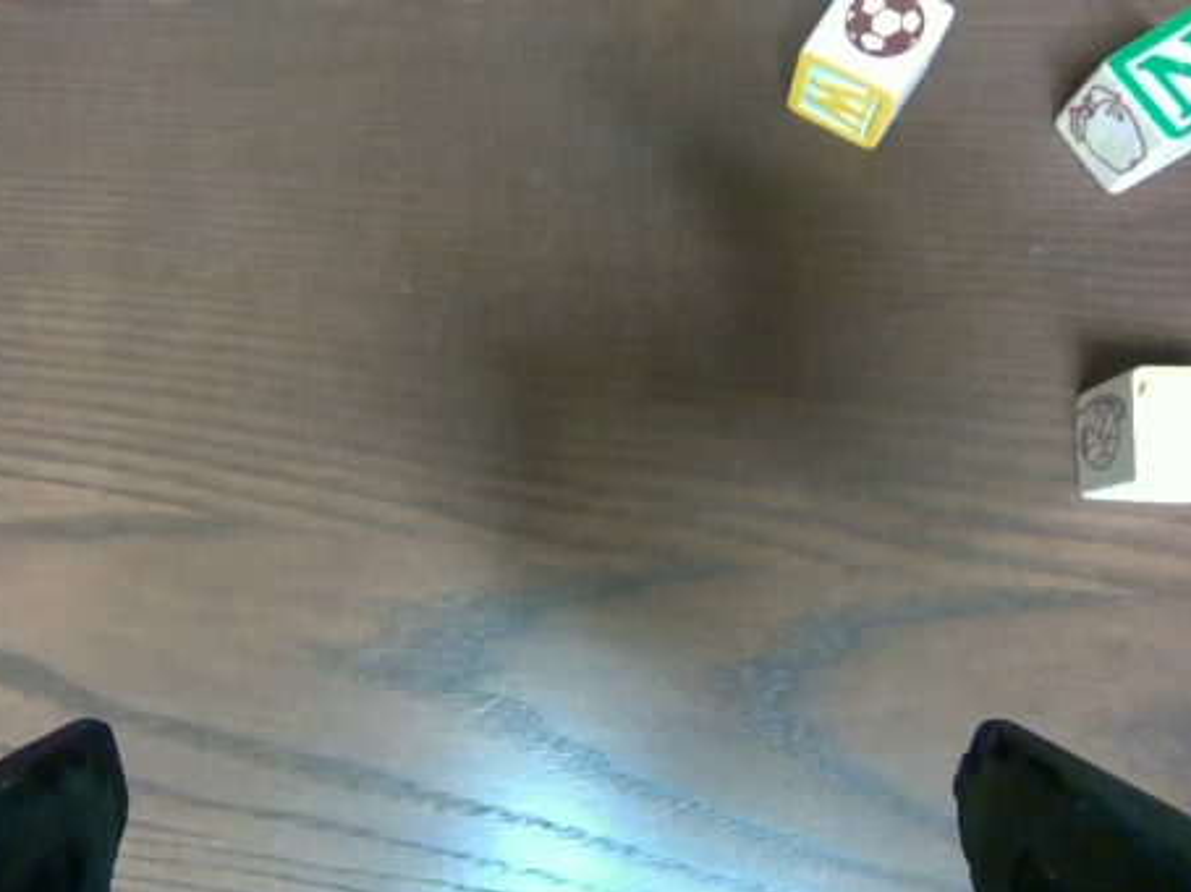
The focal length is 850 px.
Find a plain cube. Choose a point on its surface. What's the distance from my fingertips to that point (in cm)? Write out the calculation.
Where the fingertips would meet: pixel (523, 773), depth ~ 9.5 cm
Plain cube: pixel (1173, 419), depth ~ 20.4 cm
Forward = object depth - fingertip depth = 20.4 - 9.5 = 10.9 cm
Right of the fingertips ~ 15.6 cm
Down from the fingertips ~ -4.6 cm
Straight-line distance = sqrt(forward**2 + right**2 + down**2) = sqrt(10.9**2 + 15.6**2 + (-4.6)**2) = 19.6 cm
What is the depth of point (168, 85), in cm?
29.5
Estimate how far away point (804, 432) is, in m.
0.246
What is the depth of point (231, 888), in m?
0.251
